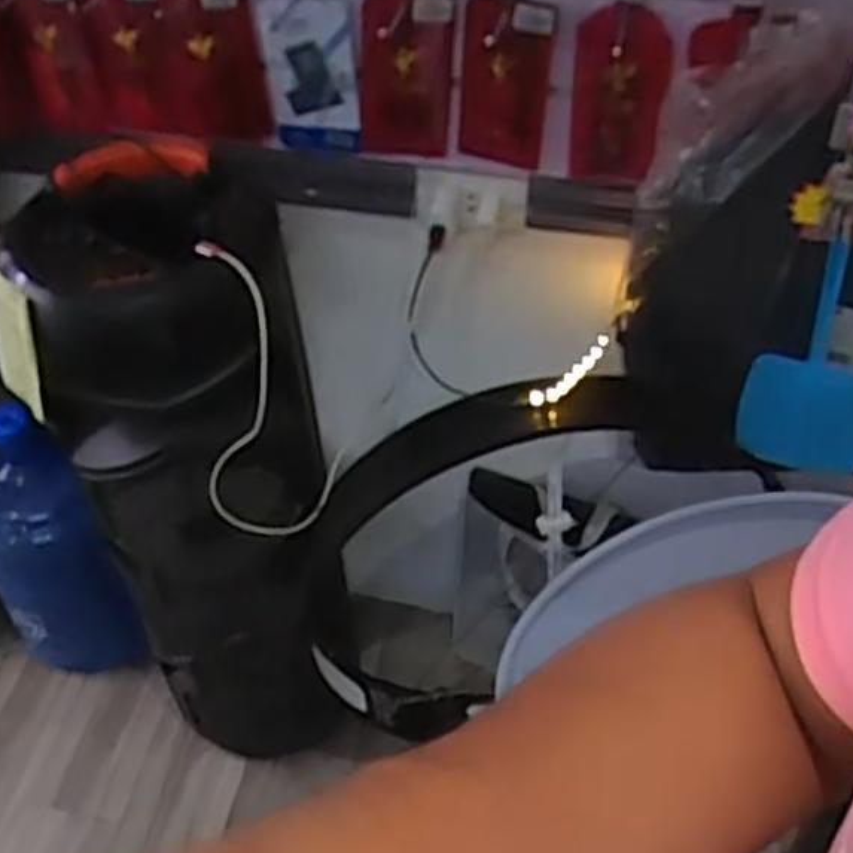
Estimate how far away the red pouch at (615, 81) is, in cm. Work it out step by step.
Opposite edges: (627, 0), (614, 181)
Actual span ≈ 16.9 cm
Span in the image = √((627 - 614)² + (181 - 0)²) = 181 px
Focal length ≈ 1040 px
Depth = focal length × actual span / span in the image = 1040 × 16.9 / 181 = 97.1 cm
